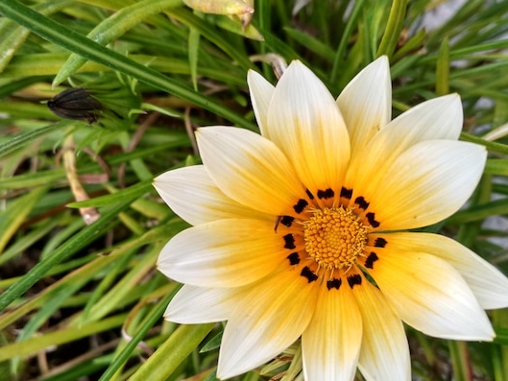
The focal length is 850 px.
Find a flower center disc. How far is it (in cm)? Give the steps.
Pixel: (334, 237)
Edges: (312, 213), (354, 260)
Span in pixels = sqrt((354 - 312)^2 + (260 - 213)^2) = 63 px
Physical span: about 1.4 cm
Depth = focal length * physical span / span in pixels = 850 * 1.4 / 63 = 18.9 cm
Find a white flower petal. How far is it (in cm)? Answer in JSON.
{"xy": [466, 265], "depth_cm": 16.9}
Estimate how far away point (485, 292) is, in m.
0.17
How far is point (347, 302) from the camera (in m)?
0.19
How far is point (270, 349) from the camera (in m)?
0.18
